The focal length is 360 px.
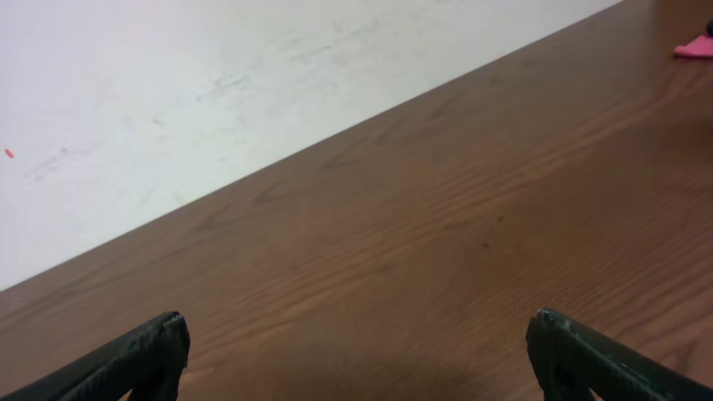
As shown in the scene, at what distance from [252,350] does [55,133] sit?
42.6 cm

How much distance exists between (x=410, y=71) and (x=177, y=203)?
0.459 metres

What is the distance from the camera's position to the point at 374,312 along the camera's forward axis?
0.984ft

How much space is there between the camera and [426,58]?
0.656m

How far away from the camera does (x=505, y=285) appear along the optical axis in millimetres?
285

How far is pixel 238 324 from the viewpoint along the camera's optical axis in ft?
1.092

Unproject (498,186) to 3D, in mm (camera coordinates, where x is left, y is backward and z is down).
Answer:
(-151, -390, -16)

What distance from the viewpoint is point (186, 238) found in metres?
0.493

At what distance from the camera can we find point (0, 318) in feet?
1.521

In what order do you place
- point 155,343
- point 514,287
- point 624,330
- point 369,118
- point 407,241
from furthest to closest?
1. point 369,118
2. point 407,241
3. point 514,287
4. point 624,330
5. point 155,343

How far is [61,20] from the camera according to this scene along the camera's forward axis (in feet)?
1.450

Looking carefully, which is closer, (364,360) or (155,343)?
(155,343)

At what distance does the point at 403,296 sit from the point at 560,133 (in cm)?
29.9

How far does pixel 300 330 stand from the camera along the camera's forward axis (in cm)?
30.7

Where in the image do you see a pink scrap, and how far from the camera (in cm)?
(695,45), 50.7 cm

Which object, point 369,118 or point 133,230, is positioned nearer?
point 133,230

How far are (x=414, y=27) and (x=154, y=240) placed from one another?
1.774 ft

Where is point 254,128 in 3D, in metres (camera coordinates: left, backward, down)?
(0.169, -0.584, -0.117)
